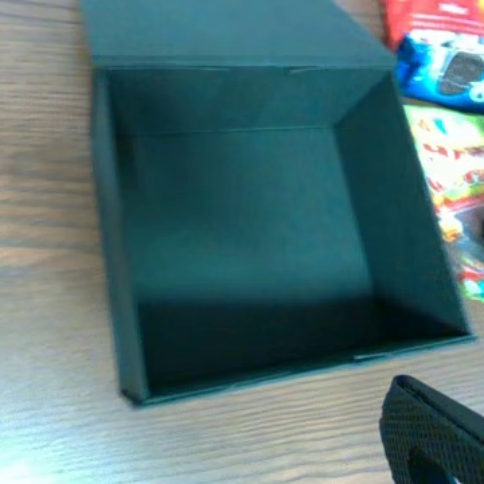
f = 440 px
Q1. How far ahead of your fingertips is the blue packet seen at (452, 78), counting only the way the gripper faces? Use meters. A rough figure will do. Leave out the unit.
A1. 0.30

Q2. I need to line up with the blue packet seen at (452, 78). How far sideways? Use meters. A rough figure will do.
A2. 0.22 to the right

